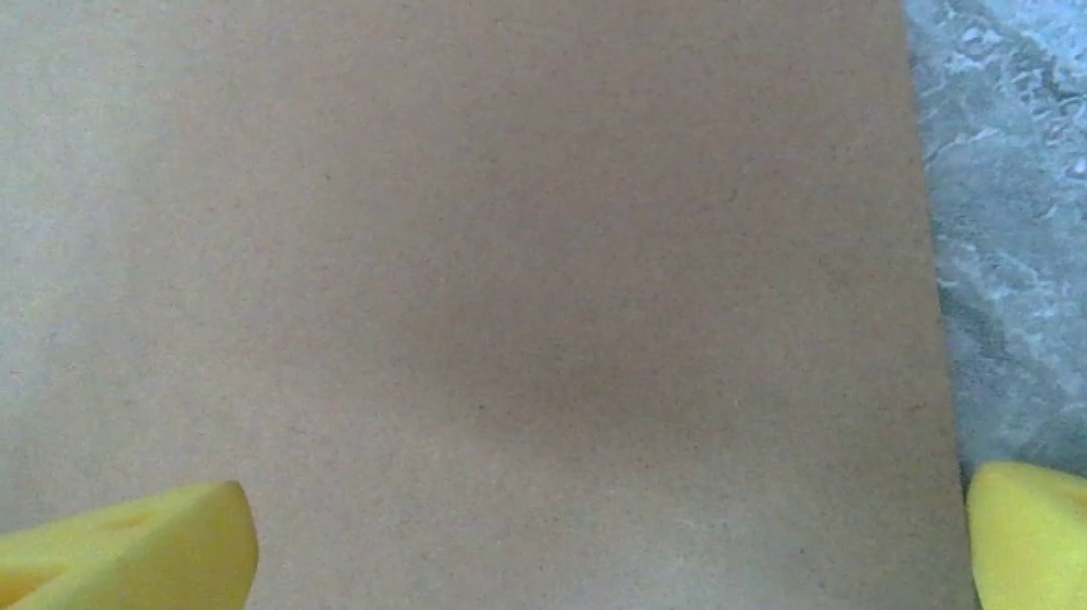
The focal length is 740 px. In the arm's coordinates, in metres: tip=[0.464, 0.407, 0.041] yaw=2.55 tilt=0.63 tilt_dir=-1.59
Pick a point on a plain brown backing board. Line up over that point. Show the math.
Plain brown backing board: pixel (464, 186)
Going straight down, the gripper lands at: (647, 479)
Error right in the image ≈ -0.029 m
Error up in the image ≈ 0.045 m
Image right, in the arm's axes = (cos(yaw), sin(yaw)) = (cos(2.55), sin(2.55)) = (-0.830, 0.558)
Image up, in the arm's axes = (-sin(yaw), cos(yaw)) = (-0.558, -0.830)
Move = error right × image right + error up × image up = -0.029 × (-0.830, 0.558) + 0.045 × (-0.558, -0.830) = (-0.001, -0.054) m
New position = tip + move = (0.464, 0.407) + (-0.001, -0.054) = (0.463, 0.353) m
Distance to move = √((-0.001)² + (-0.054)²) = 0.054 m
Lined up before moving (within 0.02 m)? 0.054 ≥ 0.02, so no
